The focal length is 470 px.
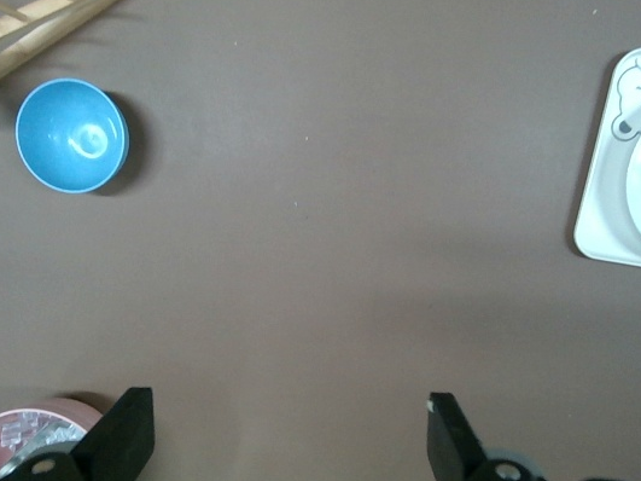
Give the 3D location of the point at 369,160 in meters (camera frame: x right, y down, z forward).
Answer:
(0.064, -0.104, 0.606)

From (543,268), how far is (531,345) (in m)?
0.106

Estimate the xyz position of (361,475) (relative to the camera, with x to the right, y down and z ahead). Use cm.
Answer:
(5.9, 33.5, 66.6)

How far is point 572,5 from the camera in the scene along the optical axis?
57.5 centimetres

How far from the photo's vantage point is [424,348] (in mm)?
639

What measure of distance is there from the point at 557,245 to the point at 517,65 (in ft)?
0.784

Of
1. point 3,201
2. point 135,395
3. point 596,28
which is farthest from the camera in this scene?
point 3,201

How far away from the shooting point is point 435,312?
632mm

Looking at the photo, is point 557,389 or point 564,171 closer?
point 564,171

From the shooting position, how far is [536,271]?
62.2 centimetres

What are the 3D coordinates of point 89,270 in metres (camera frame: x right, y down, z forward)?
(-0.313, 0.040, 0.634)

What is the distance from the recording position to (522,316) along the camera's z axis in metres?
0.631

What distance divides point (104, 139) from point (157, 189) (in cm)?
8.9

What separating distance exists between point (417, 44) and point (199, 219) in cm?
35.8

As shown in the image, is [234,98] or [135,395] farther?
[234,98]

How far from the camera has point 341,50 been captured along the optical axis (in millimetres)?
588

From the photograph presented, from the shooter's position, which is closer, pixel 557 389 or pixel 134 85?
pixel 134 85

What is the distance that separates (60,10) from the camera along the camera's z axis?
54.2 centimetres

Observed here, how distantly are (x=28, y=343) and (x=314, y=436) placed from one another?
0.422m

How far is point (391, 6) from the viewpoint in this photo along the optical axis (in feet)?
1.902

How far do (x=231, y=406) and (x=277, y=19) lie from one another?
0.520 meters

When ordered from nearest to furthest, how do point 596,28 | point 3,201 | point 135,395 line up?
point 135,395
point 596,28
point 3,201

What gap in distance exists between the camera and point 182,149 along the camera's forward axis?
1.998ft
